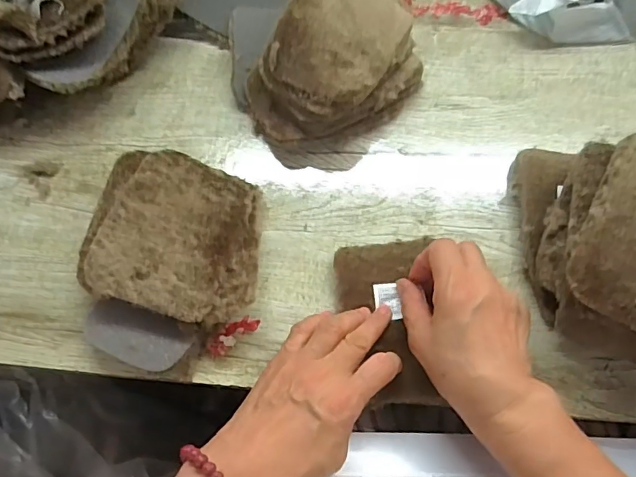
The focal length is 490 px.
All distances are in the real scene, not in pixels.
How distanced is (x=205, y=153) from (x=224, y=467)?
0.267 meters

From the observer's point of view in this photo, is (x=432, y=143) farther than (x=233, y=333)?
Yes

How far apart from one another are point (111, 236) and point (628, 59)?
1.579 ft

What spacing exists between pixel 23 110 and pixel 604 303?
0.497 meters

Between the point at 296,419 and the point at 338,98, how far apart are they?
246 mm

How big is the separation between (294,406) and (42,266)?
25.6 centimetres

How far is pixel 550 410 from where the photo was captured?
291mm

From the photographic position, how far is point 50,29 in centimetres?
41.6

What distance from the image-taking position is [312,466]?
285mm

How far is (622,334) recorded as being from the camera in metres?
0.330

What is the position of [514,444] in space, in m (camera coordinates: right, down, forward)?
(0.120, 0.127, 0.284)

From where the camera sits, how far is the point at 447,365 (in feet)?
1.005

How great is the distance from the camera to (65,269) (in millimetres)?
412

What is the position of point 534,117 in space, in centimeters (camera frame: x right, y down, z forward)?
(19.6, -10.7, 45.0)

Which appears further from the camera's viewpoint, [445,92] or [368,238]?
[445,92]

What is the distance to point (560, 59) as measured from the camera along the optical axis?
473 millimetres

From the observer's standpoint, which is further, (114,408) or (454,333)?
(114,408)

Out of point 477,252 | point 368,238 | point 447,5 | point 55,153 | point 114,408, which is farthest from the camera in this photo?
point 114,408

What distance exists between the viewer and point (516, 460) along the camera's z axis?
0.286 m

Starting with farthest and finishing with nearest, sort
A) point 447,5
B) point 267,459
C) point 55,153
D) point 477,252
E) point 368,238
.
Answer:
1. point 447,5
2. point 55,153
3. point 368,238
4. point 477,252
5. point 267,459

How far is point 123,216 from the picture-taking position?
1.215 feet

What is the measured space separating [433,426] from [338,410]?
138 millimetres

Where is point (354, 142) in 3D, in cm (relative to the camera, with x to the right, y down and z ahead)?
(3.3, -8.3, 44.7)
